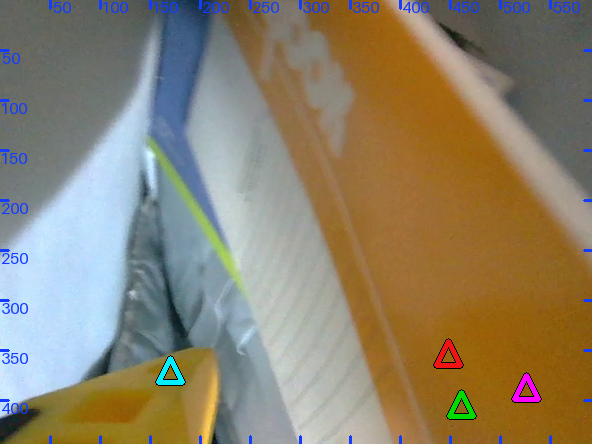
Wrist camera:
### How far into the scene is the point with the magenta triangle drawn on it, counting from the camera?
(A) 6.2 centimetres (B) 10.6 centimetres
A

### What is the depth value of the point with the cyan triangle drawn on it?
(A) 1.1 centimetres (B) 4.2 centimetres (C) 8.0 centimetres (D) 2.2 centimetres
C

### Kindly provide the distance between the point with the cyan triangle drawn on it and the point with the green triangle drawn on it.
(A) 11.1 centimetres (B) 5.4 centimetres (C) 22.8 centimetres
B

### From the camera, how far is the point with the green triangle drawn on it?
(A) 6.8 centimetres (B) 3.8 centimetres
A

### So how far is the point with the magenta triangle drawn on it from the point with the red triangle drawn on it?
1.5 centimetres

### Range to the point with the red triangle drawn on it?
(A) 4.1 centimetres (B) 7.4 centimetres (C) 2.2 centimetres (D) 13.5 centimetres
B

